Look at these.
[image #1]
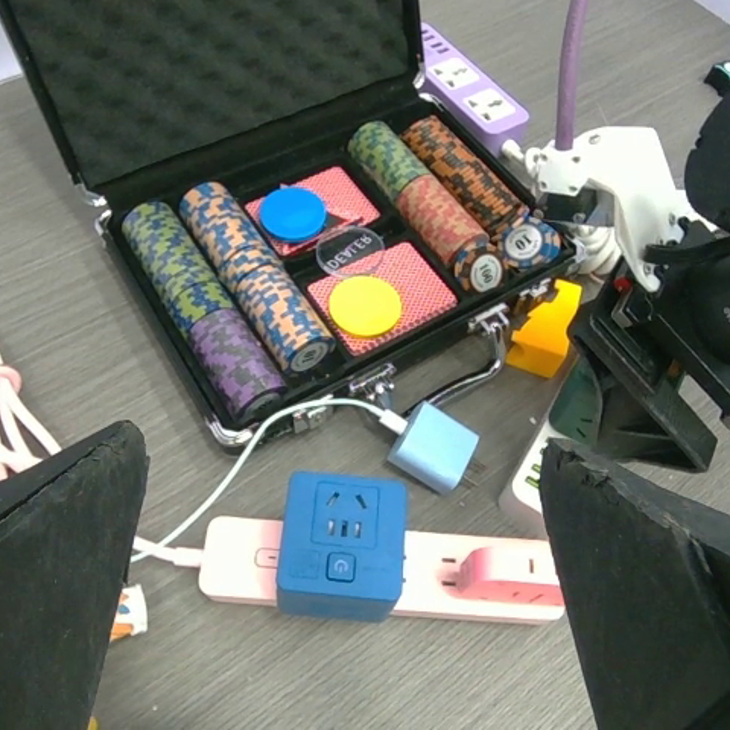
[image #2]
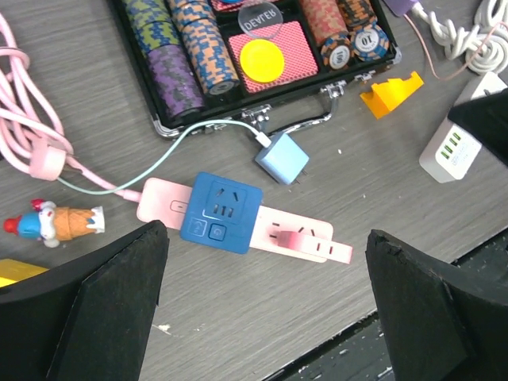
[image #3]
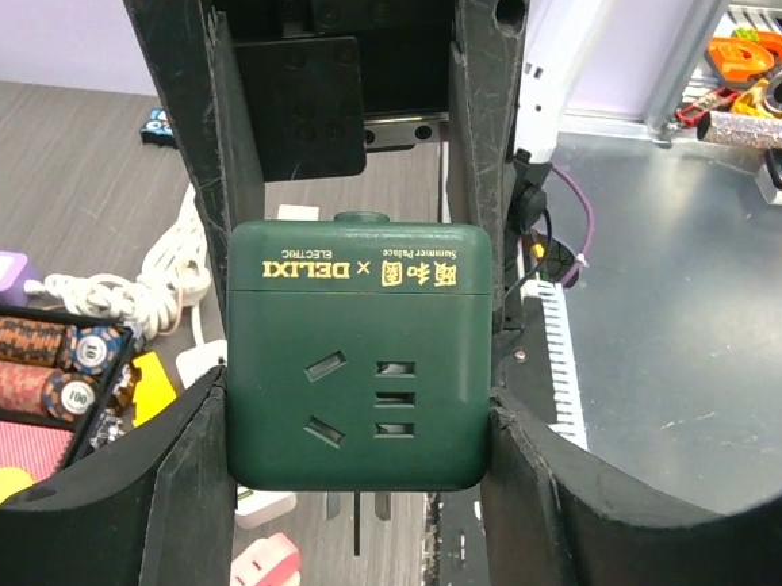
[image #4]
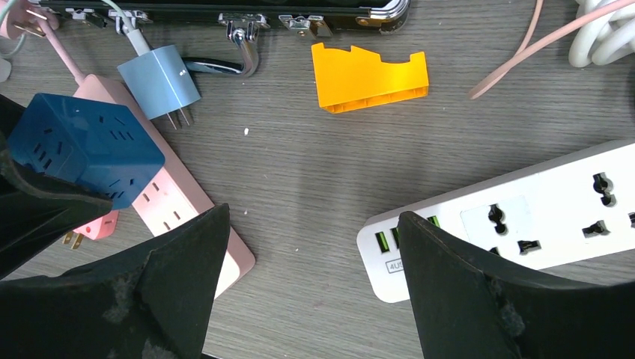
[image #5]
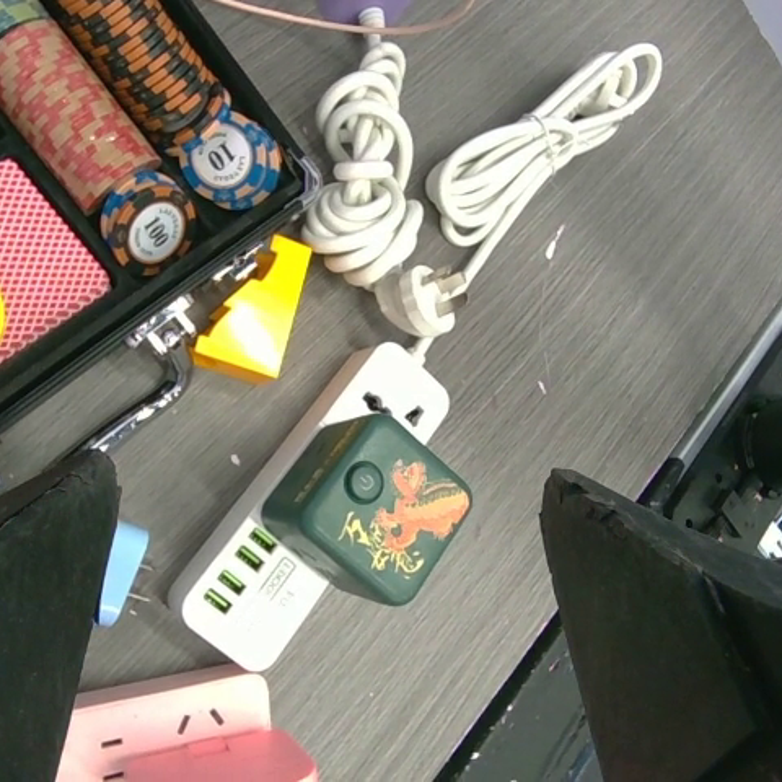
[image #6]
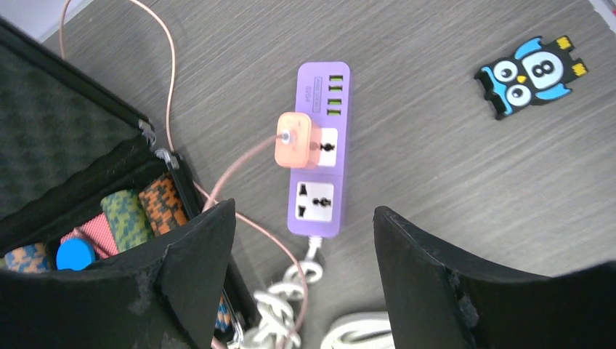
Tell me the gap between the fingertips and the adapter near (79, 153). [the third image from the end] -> 14.2 cm
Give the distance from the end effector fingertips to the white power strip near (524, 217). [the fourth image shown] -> 11.2 cm
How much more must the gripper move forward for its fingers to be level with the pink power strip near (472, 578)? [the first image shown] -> 4.7 cm
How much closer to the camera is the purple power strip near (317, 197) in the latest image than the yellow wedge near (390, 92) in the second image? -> 12.7 cm
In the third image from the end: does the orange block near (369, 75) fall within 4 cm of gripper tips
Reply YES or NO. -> NO
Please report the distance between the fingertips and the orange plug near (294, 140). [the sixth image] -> 10.6 cm
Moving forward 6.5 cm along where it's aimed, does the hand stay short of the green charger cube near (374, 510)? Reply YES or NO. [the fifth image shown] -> NO
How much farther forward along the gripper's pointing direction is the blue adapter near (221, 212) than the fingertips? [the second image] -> 9.1 cm
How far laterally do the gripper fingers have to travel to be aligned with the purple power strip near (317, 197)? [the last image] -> right 1.0 cm
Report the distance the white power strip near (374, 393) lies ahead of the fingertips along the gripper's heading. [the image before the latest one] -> 13.1 cm
